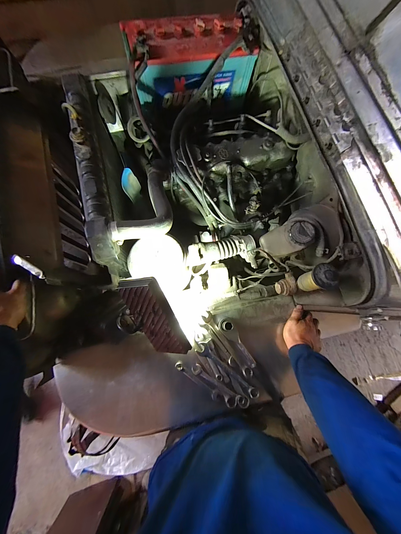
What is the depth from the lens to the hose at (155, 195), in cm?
53.0
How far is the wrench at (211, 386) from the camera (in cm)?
49.5
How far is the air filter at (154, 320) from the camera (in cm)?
43.4
